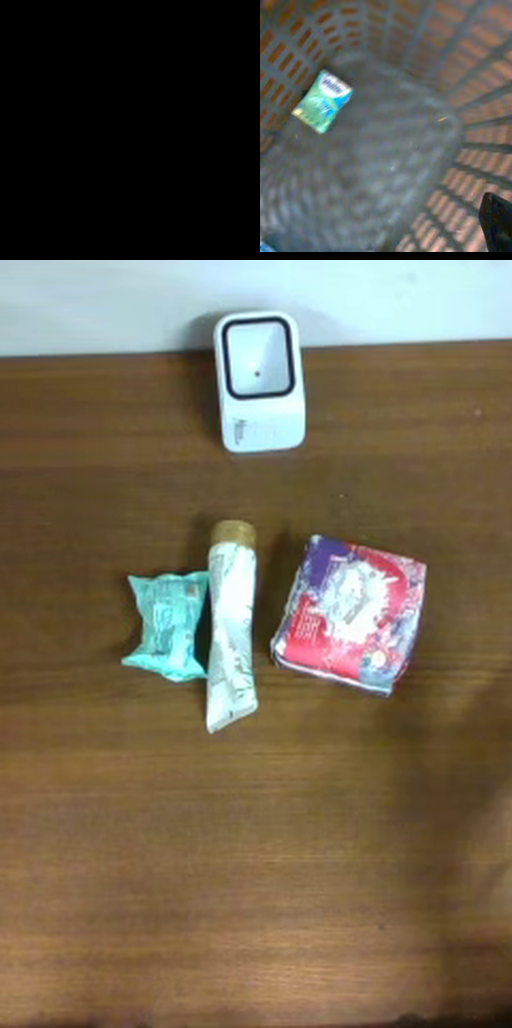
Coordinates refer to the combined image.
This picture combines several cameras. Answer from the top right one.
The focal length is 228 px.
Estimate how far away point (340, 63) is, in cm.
33.9
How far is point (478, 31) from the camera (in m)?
0.17
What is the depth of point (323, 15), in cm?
24.6
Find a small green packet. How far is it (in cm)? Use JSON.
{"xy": [323, 99], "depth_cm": 30.7}
